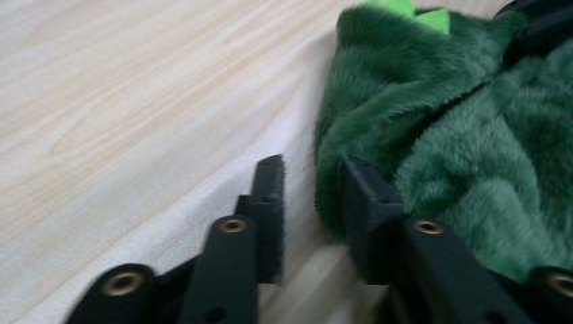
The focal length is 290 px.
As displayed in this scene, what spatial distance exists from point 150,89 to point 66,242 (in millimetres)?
77

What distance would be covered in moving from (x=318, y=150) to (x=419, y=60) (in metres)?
0.051

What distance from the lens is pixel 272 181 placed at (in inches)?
3.32

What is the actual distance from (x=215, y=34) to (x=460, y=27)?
123 mm

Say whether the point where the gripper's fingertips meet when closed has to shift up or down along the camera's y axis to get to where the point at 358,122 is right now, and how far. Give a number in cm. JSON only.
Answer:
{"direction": "up", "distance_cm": 2.2}

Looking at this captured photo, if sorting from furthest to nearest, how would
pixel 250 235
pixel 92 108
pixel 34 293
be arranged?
pixel 92 108 > pixel 34 293 > pixel 250 235

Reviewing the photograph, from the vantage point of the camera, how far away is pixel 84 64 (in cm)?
14.9

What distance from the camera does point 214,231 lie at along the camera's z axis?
2.64 inches

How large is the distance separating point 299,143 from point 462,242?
0.083m

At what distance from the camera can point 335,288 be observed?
0.355 feet

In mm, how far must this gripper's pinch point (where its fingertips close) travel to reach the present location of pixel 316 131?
26

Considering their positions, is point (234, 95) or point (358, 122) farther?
point (234, 95)

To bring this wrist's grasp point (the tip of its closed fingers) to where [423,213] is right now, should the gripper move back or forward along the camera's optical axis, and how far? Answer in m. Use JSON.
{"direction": "back", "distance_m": 0.023}

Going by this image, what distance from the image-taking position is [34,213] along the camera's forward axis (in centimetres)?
11.2

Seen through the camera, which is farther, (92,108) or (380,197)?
(92,108)

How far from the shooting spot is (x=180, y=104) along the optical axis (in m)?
0.142

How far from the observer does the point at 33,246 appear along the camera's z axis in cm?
10.7

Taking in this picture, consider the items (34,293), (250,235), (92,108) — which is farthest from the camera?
(92,108)

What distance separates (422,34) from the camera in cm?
11.0

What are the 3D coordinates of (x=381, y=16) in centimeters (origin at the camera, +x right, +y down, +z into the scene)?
(3.9, -6.0, 12.0)

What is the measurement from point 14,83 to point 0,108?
1.5 cm

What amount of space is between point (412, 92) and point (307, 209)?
0.187 feet

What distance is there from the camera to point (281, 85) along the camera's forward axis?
0.153 m

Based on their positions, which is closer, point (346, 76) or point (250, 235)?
point (250, 235)

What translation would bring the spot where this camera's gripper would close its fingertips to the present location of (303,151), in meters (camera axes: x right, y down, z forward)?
(-0.002, -0.012, 0.021)

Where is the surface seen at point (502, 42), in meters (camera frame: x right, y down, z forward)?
(0.096, -0.053, 0.129)

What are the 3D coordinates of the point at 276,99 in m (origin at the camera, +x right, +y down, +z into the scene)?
(-0.005, -0.032, 0.148)
